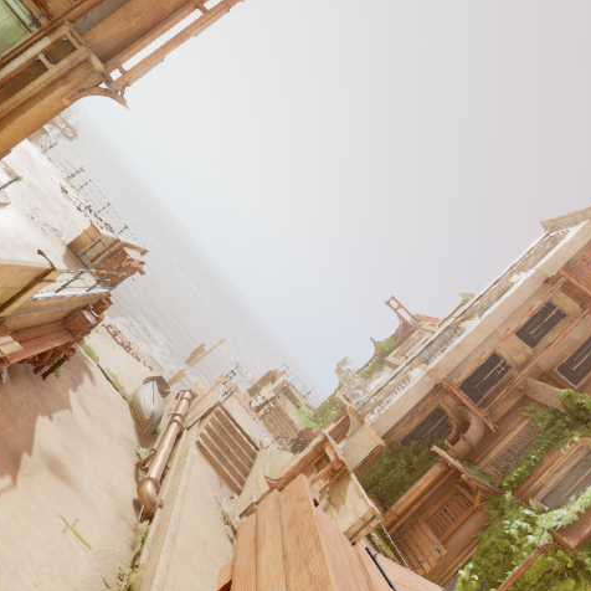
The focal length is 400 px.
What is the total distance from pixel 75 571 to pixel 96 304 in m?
7.16

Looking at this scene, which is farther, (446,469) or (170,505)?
(446,469)

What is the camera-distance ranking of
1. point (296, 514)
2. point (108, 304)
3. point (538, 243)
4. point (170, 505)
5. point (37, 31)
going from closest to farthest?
point (296, 514) → point (37, 31) → point (170, 505) → point (108, 304) → point (538, 243)

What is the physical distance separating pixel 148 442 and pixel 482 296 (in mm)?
19089

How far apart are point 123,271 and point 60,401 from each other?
304 inches

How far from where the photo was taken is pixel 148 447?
17.7m

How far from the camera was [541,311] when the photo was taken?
20.8 m

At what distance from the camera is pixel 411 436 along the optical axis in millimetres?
20011

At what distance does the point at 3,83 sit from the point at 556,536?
1991 cm

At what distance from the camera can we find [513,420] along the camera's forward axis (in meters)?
17.9

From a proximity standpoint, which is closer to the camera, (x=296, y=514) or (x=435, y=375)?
(x=296, y=514)

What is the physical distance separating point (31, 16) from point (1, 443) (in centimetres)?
1037

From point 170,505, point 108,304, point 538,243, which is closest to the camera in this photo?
point 170,505

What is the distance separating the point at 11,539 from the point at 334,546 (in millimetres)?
8149

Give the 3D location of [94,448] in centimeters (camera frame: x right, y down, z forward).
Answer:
(-678, 508, 1349)

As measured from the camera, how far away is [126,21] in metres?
9.51

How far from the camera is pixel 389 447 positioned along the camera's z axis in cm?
1963

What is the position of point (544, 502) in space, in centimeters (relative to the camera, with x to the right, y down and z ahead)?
(848, 698, 1508)

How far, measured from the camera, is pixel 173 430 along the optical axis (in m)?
18.2

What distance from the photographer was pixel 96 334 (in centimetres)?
2400

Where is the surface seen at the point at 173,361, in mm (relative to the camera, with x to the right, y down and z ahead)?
(-14299, 7451, 46056)

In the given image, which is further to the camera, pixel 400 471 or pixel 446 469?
pixel 400 471

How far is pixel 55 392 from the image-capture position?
12902mm
